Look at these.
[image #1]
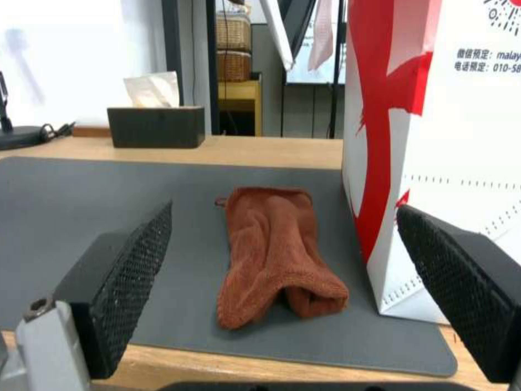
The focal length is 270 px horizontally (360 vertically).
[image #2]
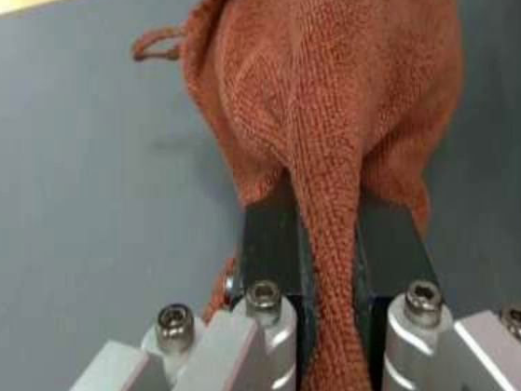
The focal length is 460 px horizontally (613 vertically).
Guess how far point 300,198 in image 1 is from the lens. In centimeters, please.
36.9cm.
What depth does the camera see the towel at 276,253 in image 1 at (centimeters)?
23.5cm.
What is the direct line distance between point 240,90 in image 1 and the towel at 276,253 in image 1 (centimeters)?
209.2cm.
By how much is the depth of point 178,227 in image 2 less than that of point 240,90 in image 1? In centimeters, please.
200.4cm.
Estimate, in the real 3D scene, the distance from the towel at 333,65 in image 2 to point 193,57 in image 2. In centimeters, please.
6.3cm.
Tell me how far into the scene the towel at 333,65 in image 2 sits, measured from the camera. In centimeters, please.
12.5cm.
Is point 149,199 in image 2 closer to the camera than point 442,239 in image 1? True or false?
False.
